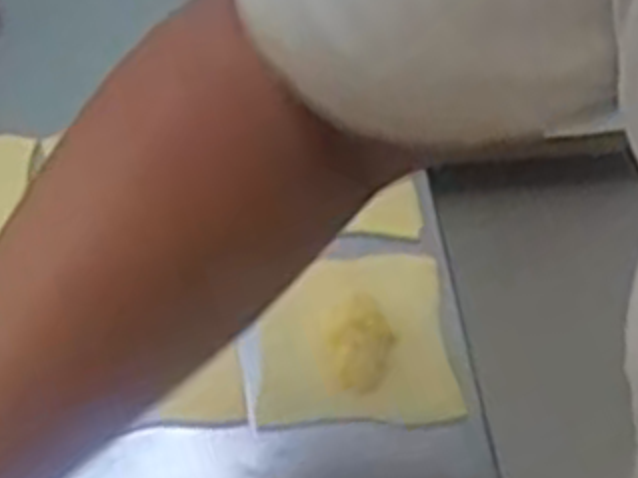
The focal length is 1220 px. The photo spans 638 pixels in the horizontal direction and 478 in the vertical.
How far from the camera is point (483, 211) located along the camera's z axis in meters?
0.697

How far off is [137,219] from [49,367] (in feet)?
0.192

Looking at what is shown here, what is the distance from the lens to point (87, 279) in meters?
0.401

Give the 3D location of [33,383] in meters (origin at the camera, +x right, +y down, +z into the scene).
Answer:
(-0.092, 0.046, 0.386)

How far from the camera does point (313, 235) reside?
47.0cm

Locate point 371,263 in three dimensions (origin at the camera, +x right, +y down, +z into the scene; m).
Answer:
(0.027, 0.013, 0.665)

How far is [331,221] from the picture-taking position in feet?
1.562

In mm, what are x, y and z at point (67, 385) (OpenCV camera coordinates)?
(-83, 48, 396)

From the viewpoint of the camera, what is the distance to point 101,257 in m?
0.405

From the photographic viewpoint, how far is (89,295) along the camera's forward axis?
401 mm

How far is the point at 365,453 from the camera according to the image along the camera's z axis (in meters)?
0.610

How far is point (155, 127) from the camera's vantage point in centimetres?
41.9

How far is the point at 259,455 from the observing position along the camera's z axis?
595 millimetres
